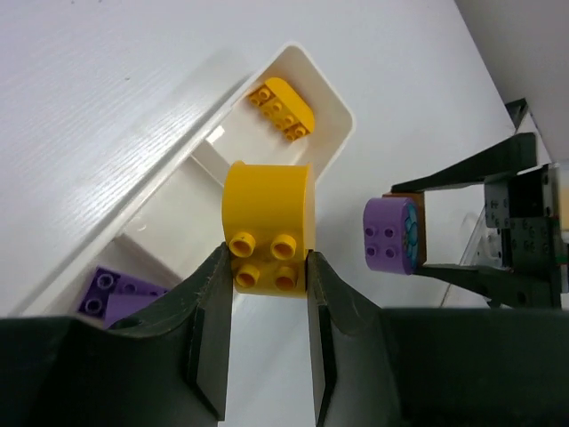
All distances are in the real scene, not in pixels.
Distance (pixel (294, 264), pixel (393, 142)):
34.6 cm
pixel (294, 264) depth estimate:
14.0 cm
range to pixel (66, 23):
24.5 cm
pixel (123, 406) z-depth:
5.5 cm
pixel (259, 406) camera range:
30.3 cm
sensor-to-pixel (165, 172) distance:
21.7 cm
